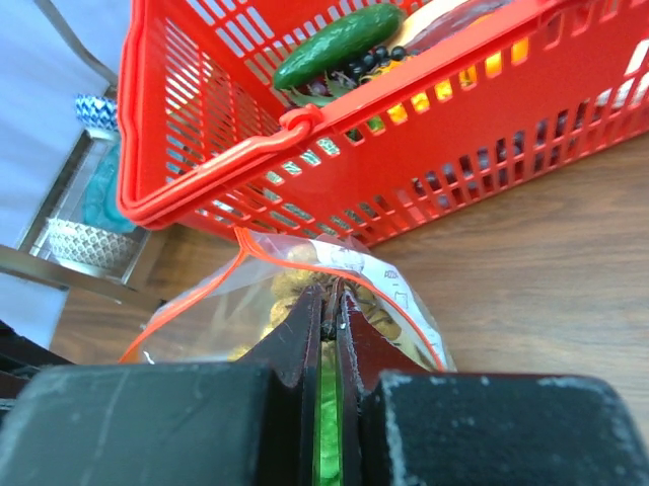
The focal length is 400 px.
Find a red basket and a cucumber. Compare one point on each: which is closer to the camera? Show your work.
Red basket: pixel (199, 100), depth ≈ 40.6 cm
Cucumber: pixel (348, 37), depth ≈ 45.0 cm
Compare the depths: 40.6 < 45.0
Closer to the camera: red basket
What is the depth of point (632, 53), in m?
0.25
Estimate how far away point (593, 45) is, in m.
0.24
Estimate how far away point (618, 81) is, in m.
0.28
